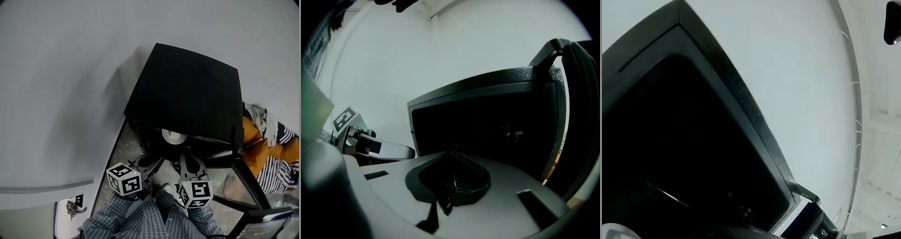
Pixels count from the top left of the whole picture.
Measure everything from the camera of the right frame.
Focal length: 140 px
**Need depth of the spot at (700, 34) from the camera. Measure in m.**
0.108 m

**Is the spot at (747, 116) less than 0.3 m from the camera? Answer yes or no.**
yes

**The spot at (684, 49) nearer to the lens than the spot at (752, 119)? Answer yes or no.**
yes

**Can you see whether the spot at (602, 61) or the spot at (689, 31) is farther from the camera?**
the spot at (689, 31)

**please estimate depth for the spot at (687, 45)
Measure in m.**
0.103 m

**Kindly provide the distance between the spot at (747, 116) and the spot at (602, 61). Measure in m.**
0.130 m

